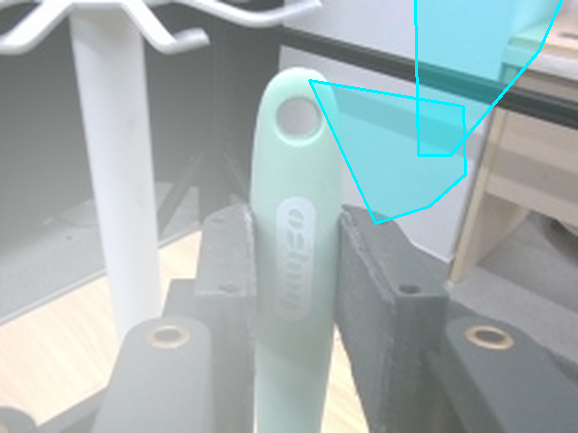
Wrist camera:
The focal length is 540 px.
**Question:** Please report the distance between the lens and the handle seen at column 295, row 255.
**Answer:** about 10.4 cm

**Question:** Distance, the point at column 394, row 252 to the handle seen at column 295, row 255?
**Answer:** about 2.3 cm

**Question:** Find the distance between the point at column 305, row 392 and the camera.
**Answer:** about 12.5 cm

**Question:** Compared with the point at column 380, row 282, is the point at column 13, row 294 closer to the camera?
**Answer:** no

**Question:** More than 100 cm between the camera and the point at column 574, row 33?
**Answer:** yes

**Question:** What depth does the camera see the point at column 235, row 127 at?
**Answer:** about 169.2 cm

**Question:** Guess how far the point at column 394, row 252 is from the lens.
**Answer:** about 8.7 cm

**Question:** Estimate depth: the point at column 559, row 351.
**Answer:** about 145.8 cm

